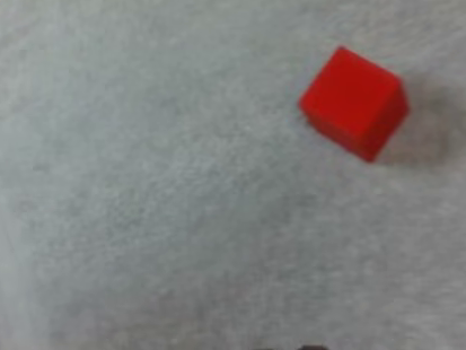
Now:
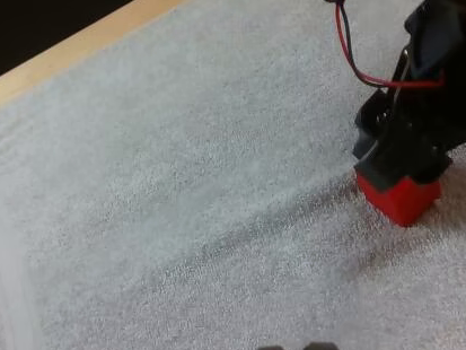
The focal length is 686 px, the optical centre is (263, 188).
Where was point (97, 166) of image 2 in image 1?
[121, 129]
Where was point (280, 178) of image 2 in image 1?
[399, 191]
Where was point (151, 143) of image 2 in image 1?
[198, 102]
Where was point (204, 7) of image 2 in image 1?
out of view
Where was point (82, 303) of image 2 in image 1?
[112, 348]
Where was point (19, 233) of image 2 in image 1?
[19, 220]
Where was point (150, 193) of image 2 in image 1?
[200, 186]
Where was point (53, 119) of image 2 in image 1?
[53, 40]
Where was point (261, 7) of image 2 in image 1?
out of view
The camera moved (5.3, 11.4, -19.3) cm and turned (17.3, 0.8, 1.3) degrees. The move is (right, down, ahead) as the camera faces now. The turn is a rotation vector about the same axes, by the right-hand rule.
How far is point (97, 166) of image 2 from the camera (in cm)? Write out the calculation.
In image 1: (121, 129)
Lens distortion: small
With the camera's turn undone = (121, 129) rotated by (-17.3, -0.8, -1.3) degrees = (109, 342)
Parallax in y = 342 - 166 = 176 px
Pixels from centre = 342 - 188 = 154 px
Depth = (focal length * move down - pixels from centre * move ahead) / parallax = (686 * 11.4 - 154 * (-19.3)) / 176 = (7820.4 - (-2972.2)) / 176 = 10792.6 / 176 = 61.3 cm
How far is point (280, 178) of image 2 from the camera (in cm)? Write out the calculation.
In image 1: (399, 191)
Lens distortion: small
With the camera's turn undone = (399, 191) rotated by (-17.3, -0.8, -1.3) degrees = (398, 401)
Parallax in y = 401 - 178 = 223 px
Pixels from centre = 401 - 188 = 213 px
Depth = (focal length * move down - pixels from centre * move ahead) / parallax = (686 * 11.4 - 213 * (-19.3)) / 223 = (7820.4 - (-4110.9)) / 223 = 11931.3 / 223 = 53.5 cm
